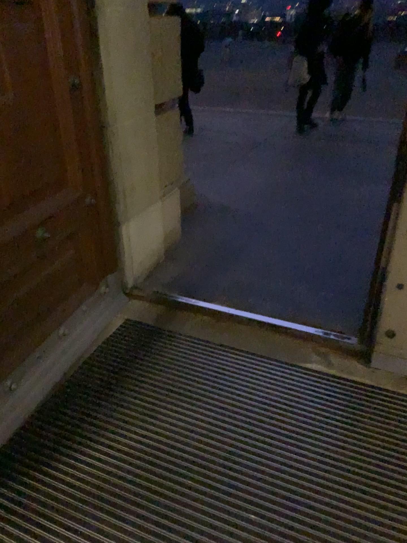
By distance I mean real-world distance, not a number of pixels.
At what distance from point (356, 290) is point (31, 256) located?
6.20 ft

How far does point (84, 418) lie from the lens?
6.28ft

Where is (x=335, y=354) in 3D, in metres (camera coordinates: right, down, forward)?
(0.66, 0.44, 2.24)

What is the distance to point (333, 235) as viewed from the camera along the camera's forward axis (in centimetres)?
350

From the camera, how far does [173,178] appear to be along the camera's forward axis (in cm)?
305

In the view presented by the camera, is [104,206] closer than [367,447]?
No

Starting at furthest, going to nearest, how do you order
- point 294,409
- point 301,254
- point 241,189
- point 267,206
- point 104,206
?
1. point 241,189
2. point 267,206
3. point 301,254
4. point 104,206
5. point 294,409

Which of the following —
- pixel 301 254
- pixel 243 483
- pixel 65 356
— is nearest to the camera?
pixel 243 483

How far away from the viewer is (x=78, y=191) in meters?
2.07

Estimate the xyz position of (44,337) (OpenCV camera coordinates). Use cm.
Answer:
(-69, 31, 198)

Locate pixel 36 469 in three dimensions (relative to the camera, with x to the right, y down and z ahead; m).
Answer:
(-0.63, 0.76, 1.70)

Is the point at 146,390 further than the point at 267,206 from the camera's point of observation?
No

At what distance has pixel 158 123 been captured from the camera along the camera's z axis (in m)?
2.72

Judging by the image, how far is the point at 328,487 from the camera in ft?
5.31

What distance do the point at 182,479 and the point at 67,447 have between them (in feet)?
1.57

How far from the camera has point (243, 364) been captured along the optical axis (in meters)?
2.22

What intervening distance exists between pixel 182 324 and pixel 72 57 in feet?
4.64

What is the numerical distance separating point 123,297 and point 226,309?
612 millimetres

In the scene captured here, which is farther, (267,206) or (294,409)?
(267,206)

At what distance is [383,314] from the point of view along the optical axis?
6.76ft

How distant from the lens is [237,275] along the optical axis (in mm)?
2934

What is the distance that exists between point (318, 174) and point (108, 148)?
3160 mm

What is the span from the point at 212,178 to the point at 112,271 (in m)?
2.55
